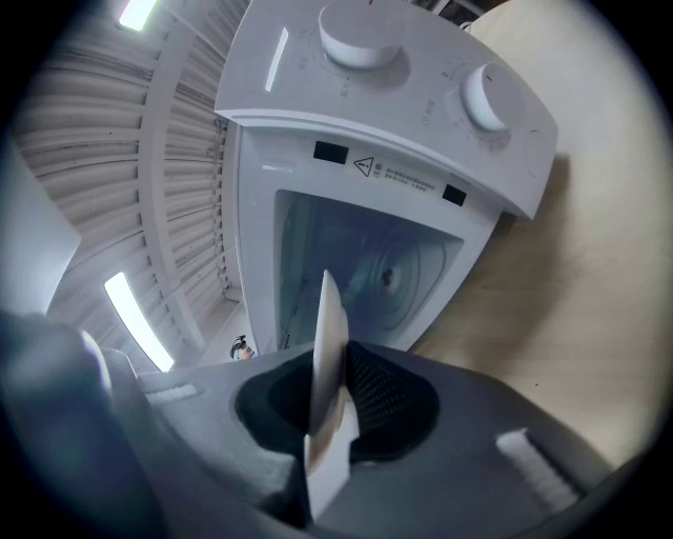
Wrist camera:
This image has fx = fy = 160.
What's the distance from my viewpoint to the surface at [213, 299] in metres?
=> Looks like 2.6 meters.
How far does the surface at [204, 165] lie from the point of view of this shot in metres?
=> It's 1.6 meters away.
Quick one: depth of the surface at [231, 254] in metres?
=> Its depth is about 2.8 meters.
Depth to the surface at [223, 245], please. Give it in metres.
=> The depth is 2.7 meters.
